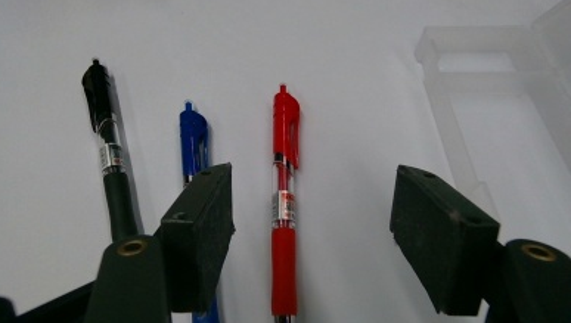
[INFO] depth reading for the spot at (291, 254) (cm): 15.0
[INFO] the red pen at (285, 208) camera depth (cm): 16.0
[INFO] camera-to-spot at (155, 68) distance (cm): 21.9
